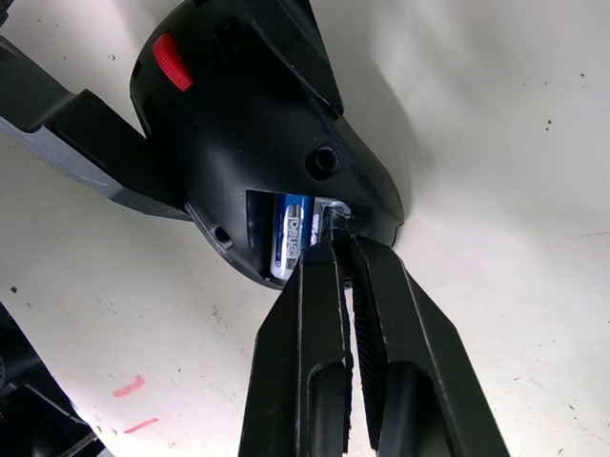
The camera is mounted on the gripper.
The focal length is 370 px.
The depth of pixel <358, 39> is 11.5 cm.
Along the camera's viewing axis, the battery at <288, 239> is 11.4 cm out.
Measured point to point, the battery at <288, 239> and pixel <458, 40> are 7.8 cm apart.
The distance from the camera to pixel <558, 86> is 10.6 cm.
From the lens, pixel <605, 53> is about 10.1 cm away.
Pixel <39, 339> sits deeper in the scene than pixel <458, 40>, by 7.6 cm.
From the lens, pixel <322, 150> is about 10.1 cm away.
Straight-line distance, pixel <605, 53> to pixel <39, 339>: 25.4 cm.
